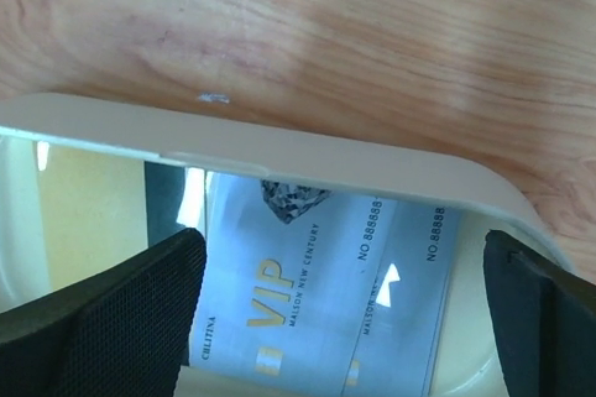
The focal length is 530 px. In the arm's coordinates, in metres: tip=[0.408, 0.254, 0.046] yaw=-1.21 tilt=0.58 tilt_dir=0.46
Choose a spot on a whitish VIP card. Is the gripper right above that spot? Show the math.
Whitish VIP card: pixel (294, 240)
Going straight down, the gripper lands at: (348, 225)
Offset right in the image ~ -0.016 m
Offset up in the image ~ -0.006 m
Image right, in the arm's axes = (cos(yaw), sin(yaw)) = (cos(-1.21), sin(-1.21)) = (0.353, -0.936)
Image up, in the arm's axes = (-sin(yaw), cos(yaw)) = (0.936, 0.353)
Move = offset right * image right + offset up * image up = -0.016 * (0.353, -0.936) + (-0.006) * (0.936, 0.353) = (-0.011, 0.013) m
Target = tip + move = (0.408, 0.254) + (-0.011, 0.013) = (0.397, 0.267) m
Length of the move = sqrt((-0.011)**2 + 0.013**2) = 0.017 m
Lined up (within 0.02 m)? 0.017 < 0.02, so yes
